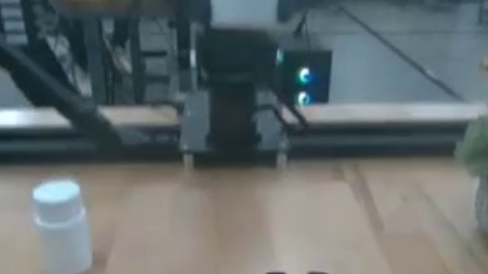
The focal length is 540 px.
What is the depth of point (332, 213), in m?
0.533
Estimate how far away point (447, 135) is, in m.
0.664
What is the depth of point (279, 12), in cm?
29.9
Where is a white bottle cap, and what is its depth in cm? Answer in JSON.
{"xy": [58, 195], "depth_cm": 40.8}
